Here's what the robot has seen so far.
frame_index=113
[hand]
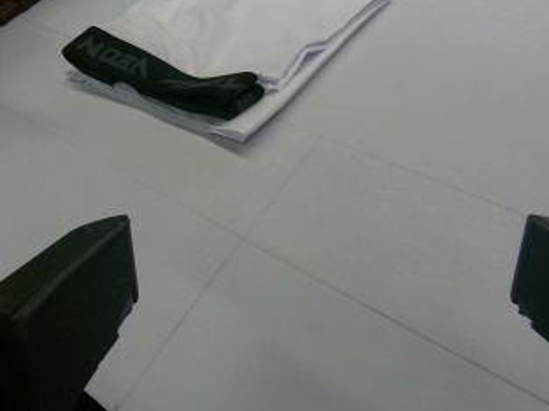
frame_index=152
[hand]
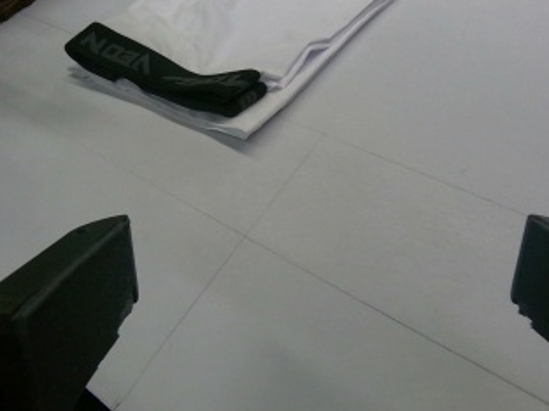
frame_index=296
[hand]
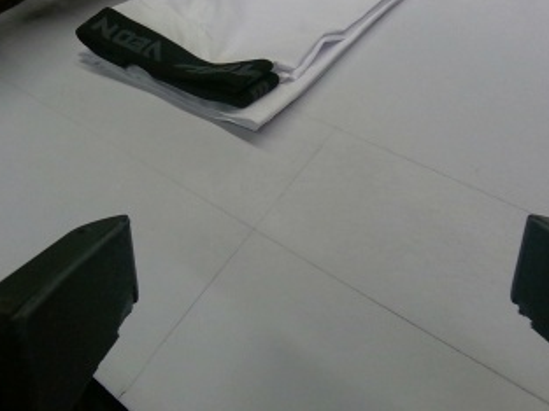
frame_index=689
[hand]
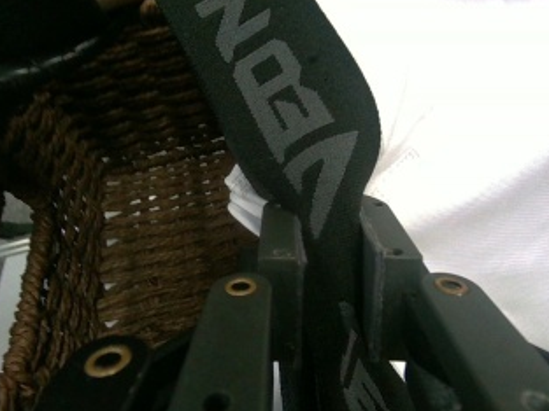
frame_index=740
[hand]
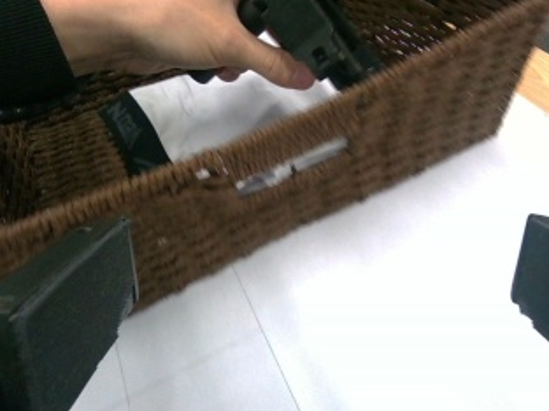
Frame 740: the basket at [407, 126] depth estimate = 25 cm
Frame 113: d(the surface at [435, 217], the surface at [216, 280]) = 13 cm
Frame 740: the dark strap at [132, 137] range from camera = 33 cm
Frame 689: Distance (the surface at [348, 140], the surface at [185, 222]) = 19 cm
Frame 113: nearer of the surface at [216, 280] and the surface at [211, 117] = The surface at [216, 280]
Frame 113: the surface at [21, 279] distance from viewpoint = 6 cm
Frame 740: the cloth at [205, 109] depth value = 38 cm
